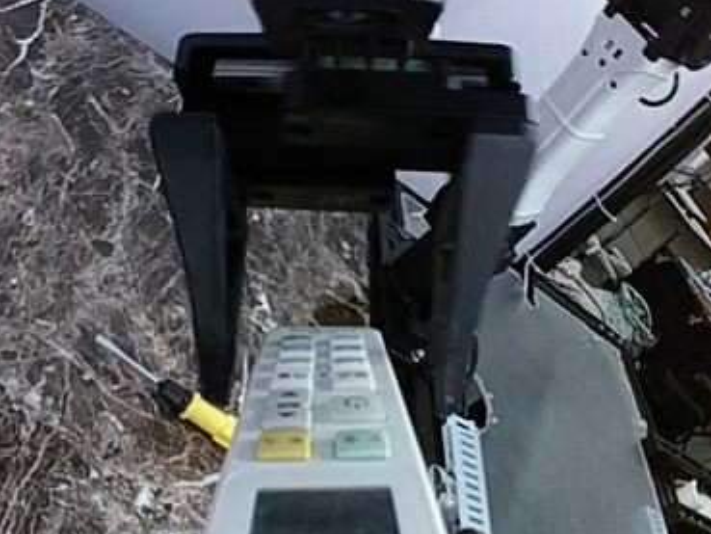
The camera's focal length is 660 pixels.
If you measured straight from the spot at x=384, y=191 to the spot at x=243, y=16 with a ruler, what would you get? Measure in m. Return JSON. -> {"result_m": 0.518}
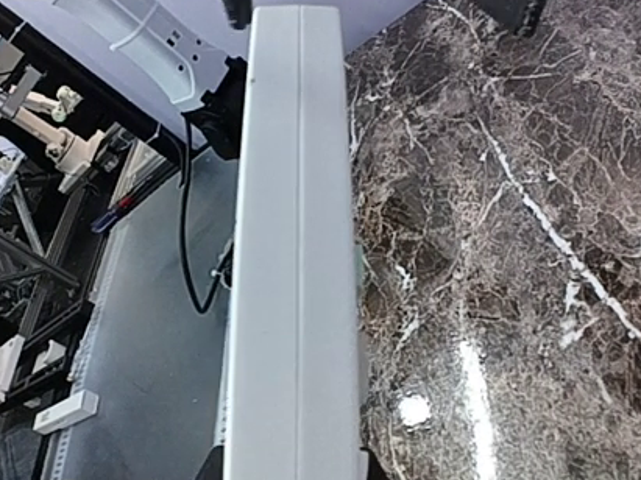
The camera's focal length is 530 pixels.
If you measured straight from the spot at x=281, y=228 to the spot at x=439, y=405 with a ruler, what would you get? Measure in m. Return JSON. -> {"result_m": 0.286}
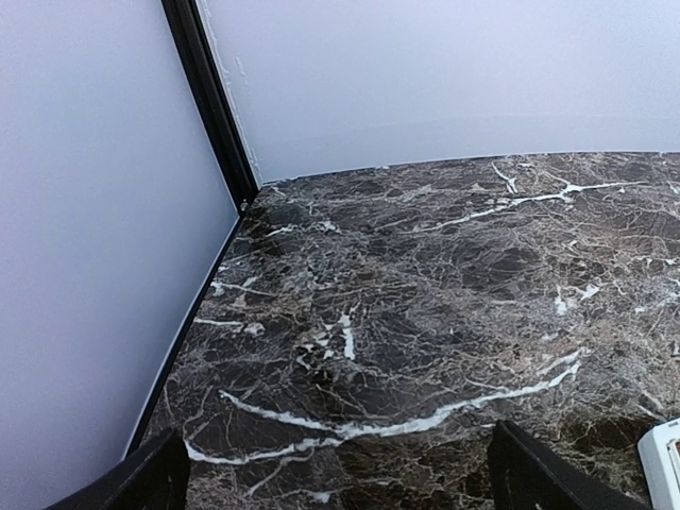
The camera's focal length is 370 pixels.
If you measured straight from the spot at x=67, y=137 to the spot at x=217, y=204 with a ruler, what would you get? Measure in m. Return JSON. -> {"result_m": 0.224}
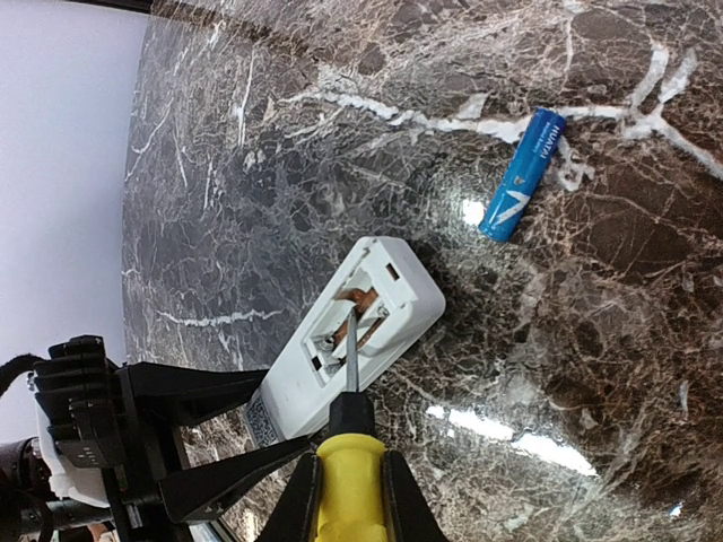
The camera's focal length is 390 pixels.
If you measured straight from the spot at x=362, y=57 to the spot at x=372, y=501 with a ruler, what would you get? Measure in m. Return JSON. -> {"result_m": 0.170}
